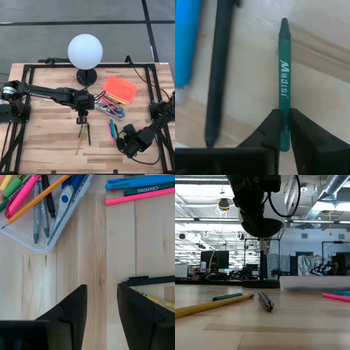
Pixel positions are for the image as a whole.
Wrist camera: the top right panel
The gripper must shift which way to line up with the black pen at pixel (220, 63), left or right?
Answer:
left
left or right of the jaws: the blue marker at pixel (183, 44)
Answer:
left
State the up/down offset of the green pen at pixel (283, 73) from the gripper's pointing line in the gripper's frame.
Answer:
1.2 inches up
